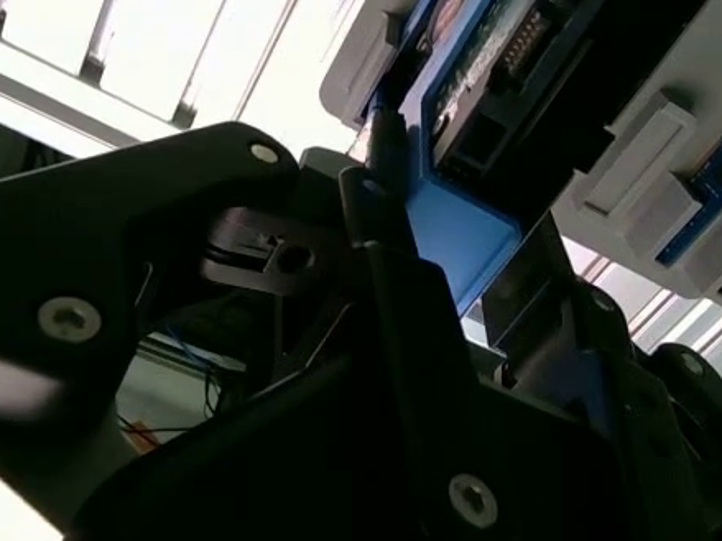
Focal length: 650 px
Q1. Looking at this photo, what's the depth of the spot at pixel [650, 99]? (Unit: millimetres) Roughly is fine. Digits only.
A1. 243

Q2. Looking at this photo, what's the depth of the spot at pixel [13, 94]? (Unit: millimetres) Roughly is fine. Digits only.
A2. 269

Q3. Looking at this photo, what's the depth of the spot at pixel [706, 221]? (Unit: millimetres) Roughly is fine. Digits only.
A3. 249

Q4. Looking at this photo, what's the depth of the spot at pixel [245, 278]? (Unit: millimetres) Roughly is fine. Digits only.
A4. 104

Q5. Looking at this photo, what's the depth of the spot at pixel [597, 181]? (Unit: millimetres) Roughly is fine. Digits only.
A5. 260

